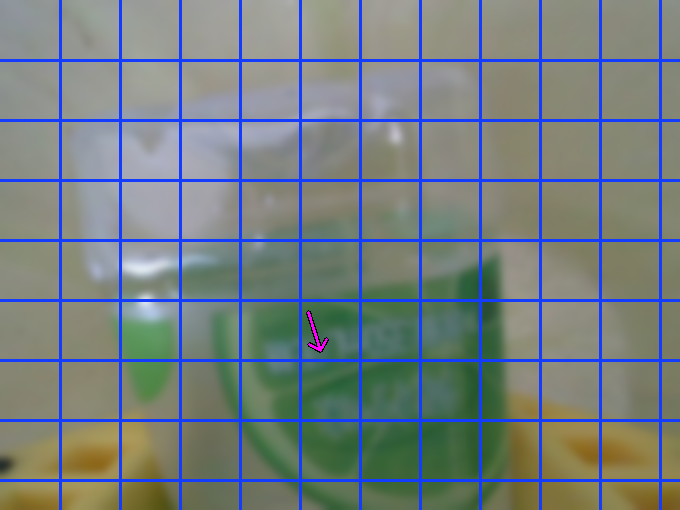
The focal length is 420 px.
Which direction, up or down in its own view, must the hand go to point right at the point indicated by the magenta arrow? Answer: up
